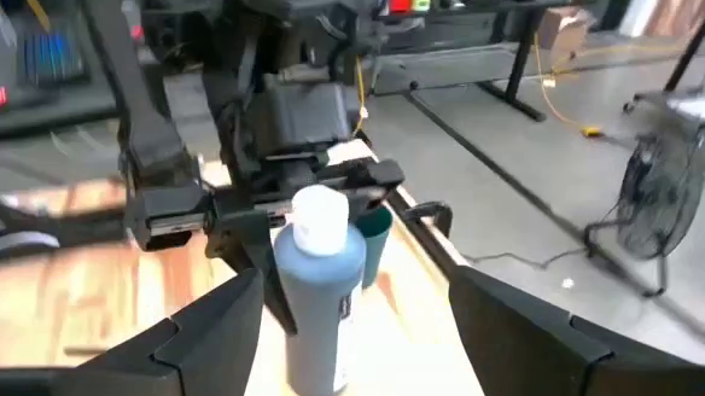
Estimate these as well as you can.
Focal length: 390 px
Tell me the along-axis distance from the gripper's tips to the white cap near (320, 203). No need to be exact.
8cm
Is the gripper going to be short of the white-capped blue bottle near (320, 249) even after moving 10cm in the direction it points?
no
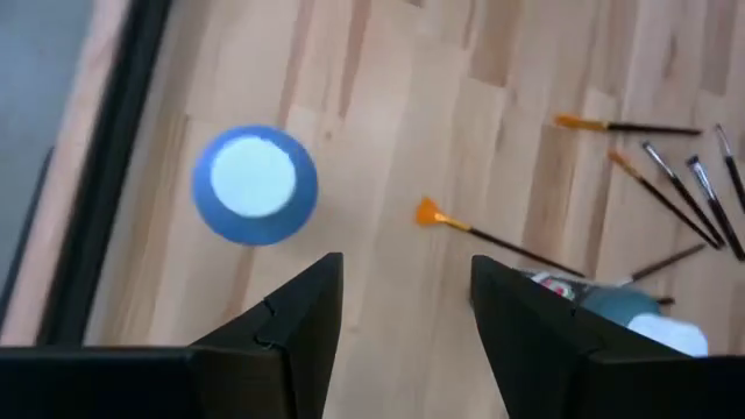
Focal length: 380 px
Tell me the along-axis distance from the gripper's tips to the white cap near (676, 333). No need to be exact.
5cm
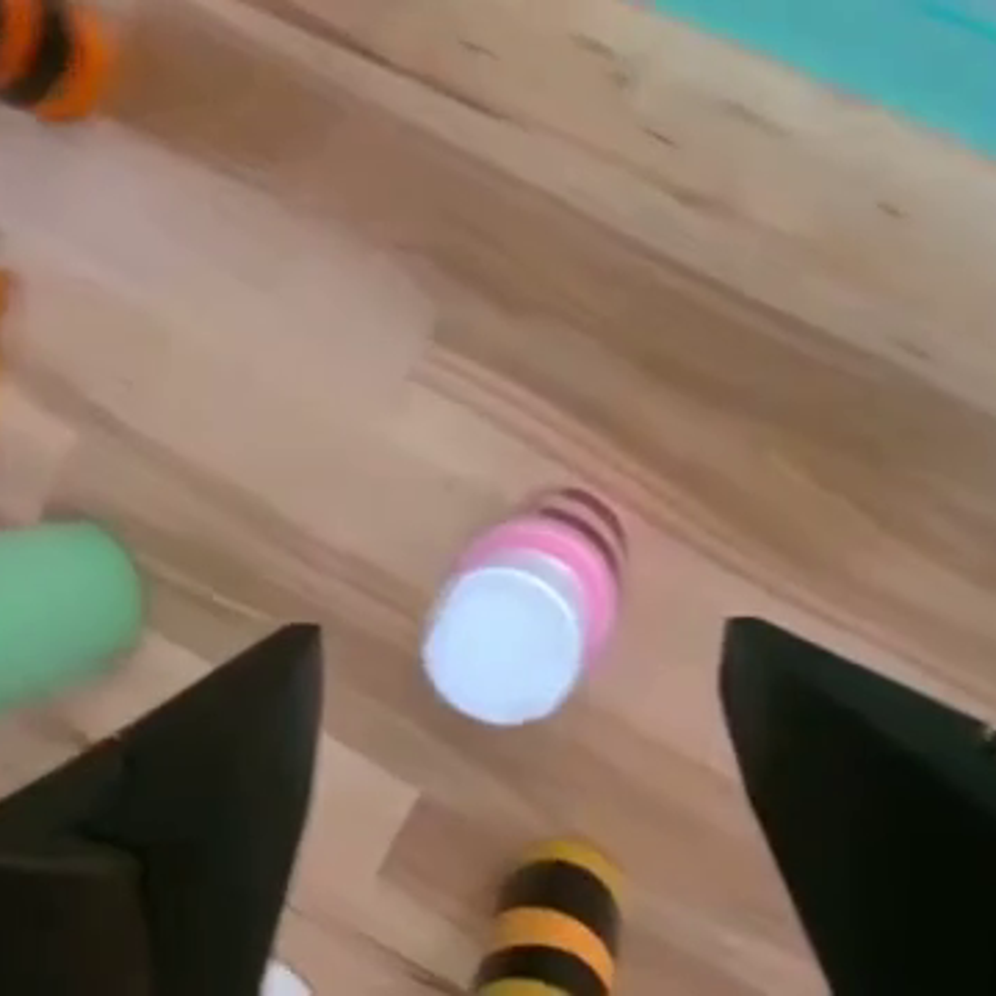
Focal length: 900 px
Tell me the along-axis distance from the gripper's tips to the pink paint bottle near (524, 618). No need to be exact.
3cm
